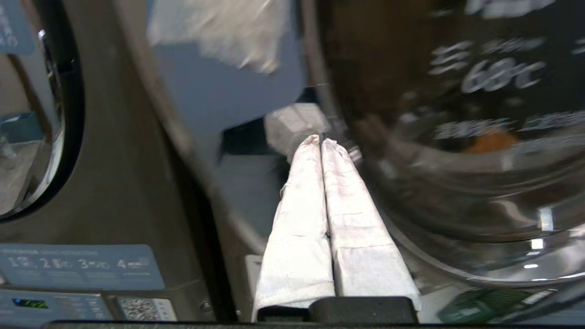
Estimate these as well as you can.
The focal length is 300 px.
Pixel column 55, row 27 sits 32.4 centimetres from the camera.
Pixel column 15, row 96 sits 35.6 centimetres from the camera.
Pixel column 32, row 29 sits 32.0 centimetres from the camera.
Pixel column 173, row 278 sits 49.3 centimetres from the camera.
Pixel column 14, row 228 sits 46.7 centimetres from the camera.
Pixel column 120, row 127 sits 38.2 centimetres from the camera.
